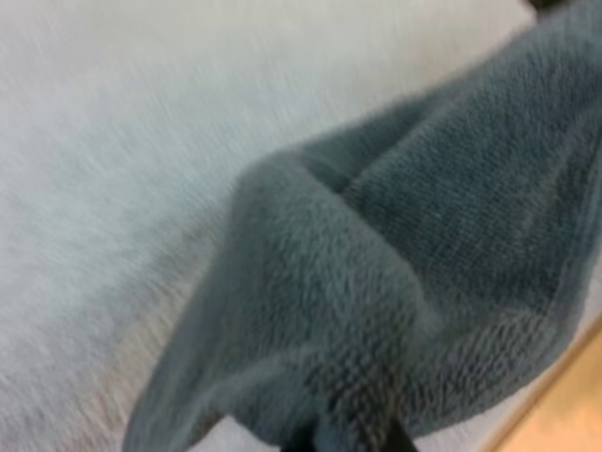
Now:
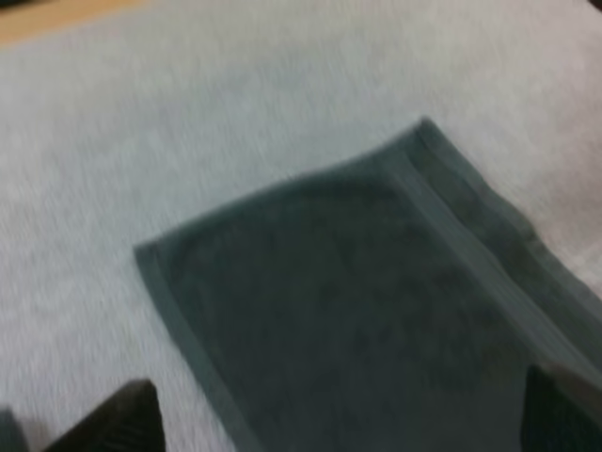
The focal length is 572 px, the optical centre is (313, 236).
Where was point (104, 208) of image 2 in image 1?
out of view
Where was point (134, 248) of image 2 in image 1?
out of view
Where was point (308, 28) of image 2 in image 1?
out of view
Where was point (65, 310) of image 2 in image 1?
out of view
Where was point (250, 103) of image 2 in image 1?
out of view
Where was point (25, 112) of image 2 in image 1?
out of view
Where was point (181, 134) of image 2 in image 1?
out of view
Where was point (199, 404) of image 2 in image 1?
out of view
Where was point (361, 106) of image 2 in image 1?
out of view
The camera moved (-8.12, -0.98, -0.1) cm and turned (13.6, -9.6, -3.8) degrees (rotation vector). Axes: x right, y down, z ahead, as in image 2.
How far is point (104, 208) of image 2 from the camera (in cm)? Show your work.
In image 1: out of view, so can't triangulate
Depth by eye ≈ 41.1 cm
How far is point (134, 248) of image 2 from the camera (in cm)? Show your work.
In image 1: out of view, so can't triangulate
Depth by eye ≈ 40.1 cm
